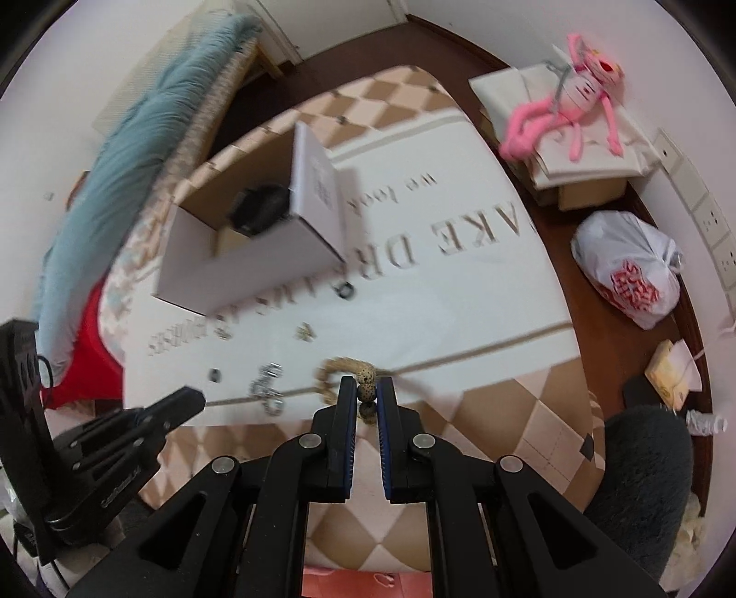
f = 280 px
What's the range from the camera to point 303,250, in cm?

20.1

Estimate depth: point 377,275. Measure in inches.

8.5

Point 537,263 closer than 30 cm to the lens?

Yes.

